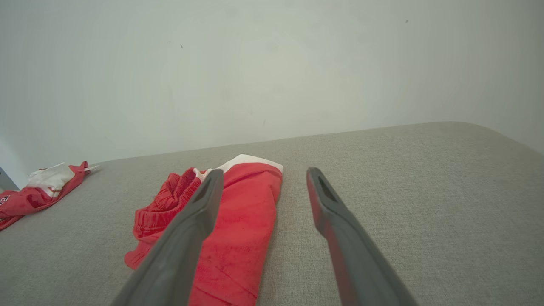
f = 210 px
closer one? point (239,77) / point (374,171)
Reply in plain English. Between point (239,77) and point (374,171), the one more in the foreground is point (374,171).
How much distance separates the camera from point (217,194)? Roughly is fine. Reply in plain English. Seen from the camera, point (217,194) lies at a depth of 10cm.
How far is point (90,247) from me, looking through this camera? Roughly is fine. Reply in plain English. From the look of it, point (90,247) is 27cm from the camera.
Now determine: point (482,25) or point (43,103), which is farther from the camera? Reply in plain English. Of point (482,25) and point (43,103), the one farther from the camera is point (43,103).
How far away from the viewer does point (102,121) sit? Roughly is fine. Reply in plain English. The depth at point (102,121) is 71cm.
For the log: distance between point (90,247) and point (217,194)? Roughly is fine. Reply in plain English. Point (217,194) lies at a distance from point (90,247) of about 29cm.
